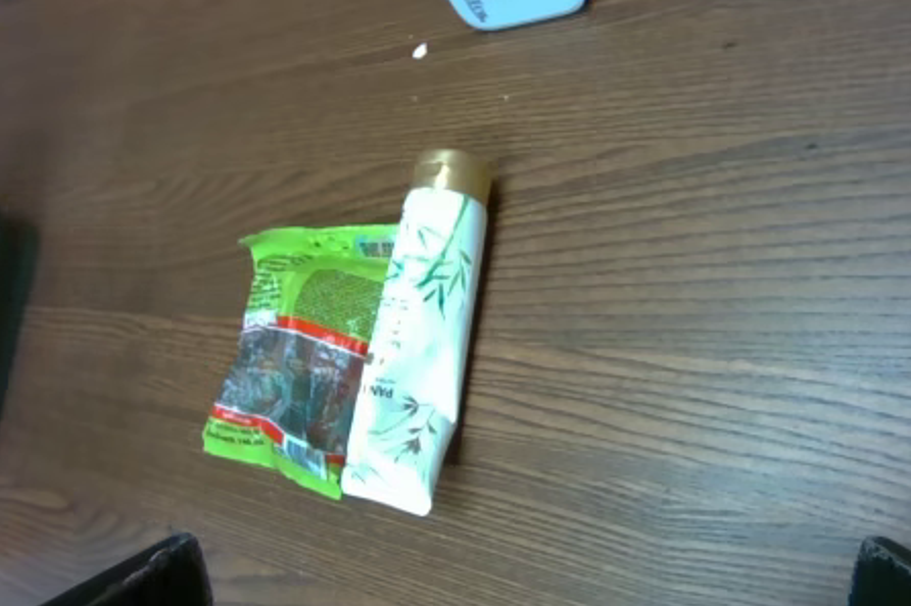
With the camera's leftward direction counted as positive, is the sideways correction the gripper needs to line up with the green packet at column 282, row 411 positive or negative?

positive

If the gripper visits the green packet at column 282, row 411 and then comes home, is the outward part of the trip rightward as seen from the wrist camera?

no

